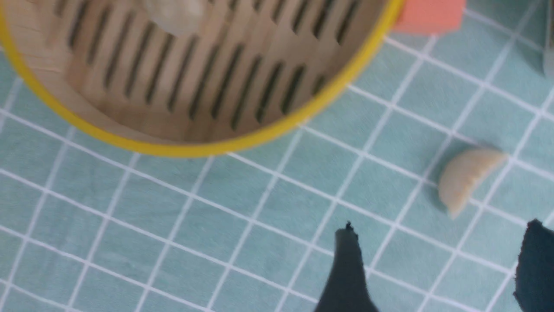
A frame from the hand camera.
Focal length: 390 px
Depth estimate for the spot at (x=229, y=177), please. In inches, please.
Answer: Estimated at 11.1in.
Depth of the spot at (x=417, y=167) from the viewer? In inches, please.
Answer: The camera is 11.0in from the spot at (x=417, y=167).
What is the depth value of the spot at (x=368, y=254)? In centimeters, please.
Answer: Roughly 28.9cm.
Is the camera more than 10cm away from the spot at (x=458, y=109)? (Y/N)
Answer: Y
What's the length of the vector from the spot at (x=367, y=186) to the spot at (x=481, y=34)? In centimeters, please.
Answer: 12.7cm or so.
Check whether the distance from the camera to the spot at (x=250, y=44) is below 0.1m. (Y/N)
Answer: N
